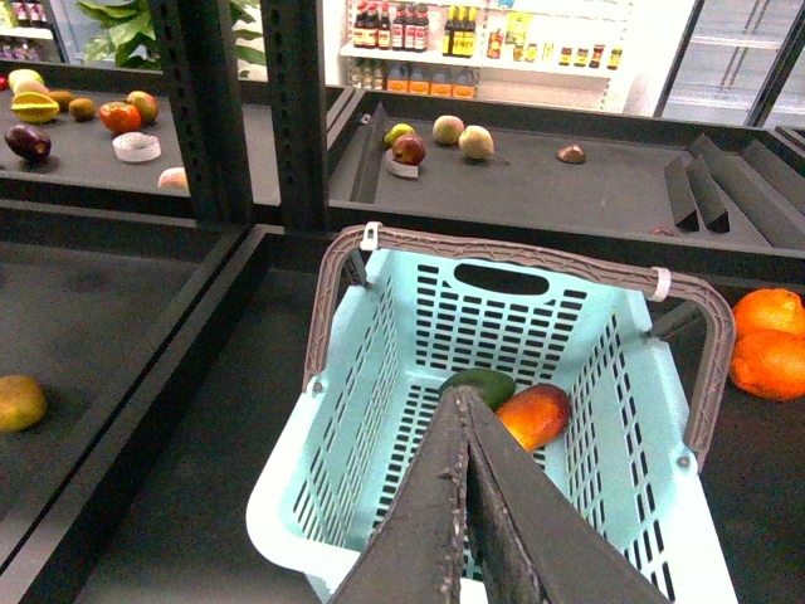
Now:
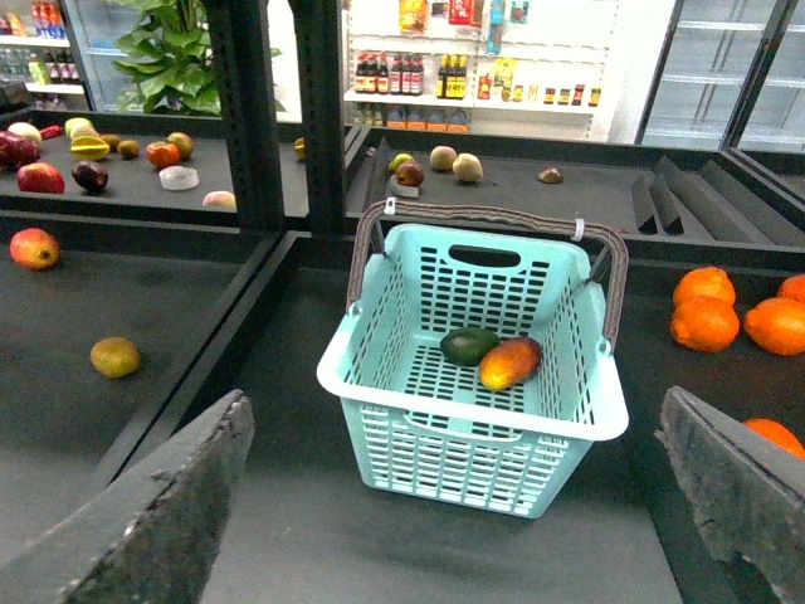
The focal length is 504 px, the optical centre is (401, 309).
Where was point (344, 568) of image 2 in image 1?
out of view
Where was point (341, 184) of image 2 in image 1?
[321, 168]
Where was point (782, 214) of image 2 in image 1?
out of view
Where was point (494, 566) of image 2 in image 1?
out of view
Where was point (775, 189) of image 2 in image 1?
out of view
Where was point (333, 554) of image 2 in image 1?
out of view
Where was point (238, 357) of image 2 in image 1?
[176, 405]
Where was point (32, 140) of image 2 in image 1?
out of view
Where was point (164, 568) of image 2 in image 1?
on the gripper
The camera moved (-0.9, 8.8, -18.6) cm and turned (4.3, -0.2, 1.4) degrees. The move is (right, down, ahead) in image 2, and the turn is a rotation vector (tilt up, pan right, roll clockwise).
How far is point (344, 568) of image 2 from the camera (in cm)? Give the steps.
Same point in image 1: out of view, so can't triangulate
Depth: about 51.7 cm
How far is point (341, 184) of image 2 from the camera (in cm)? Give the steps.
Same point in image 1: (321, 168)
Lens distortion: small
Corrected for the turn = (321, 168) rotated by (-4.3, 0.2, -1.4) degrees = (321, 210)
Shift in y = 210 - 184 = 26 px
Pixels from centre = 210 - 309 = -99 px
Depth = (focal length * move down - pixels from centre * move ahead) / shift = (504 * 8.8 - (-99) * (-18.6)) / 26 = (4435.2 - 1841.4) / 26 = 2593.8 / 26 = 99.8 cm
